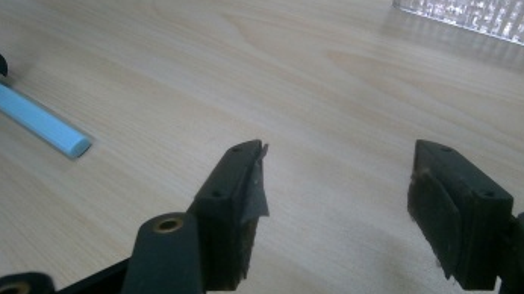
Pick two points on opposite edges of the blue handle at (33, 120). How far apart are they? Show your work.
Real size ≈ 1.4 cm
Endpoints: (28, 130), (41, 108)
Size in the image = √((41 − 28)² + (130 − 108)²) = 26 px
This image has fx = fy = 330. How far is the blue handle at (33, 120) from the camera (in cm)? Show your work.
Distance from the camera = focal length × real size / size in the image = 330 × 1.4 / 26 = 17.8 cm
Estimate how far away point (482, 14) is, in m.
0.19
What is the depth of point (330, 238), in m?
0.14
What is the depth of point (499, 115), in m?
0.16
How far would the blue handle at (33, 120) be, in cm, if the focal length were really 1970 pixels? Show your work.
Distance from the camera = focal length × real size / size in the image = 1970 × 1.4 / 26 = 106.1 cm
